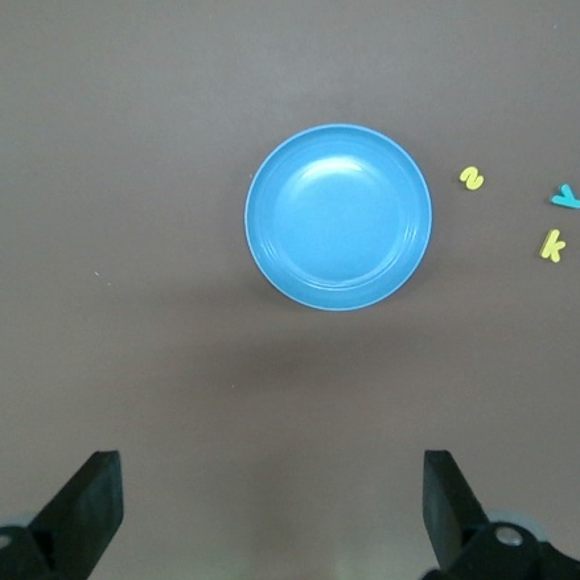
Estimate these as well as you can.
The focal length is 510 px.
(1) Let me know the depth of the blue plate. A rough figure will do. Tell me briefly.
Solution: About 554 millimetres from the camera.
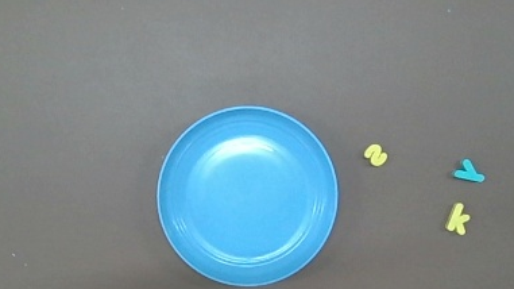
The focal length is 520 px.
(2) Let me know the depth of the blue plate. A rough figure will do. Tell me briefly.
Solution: About 585 millimetres from the camera.
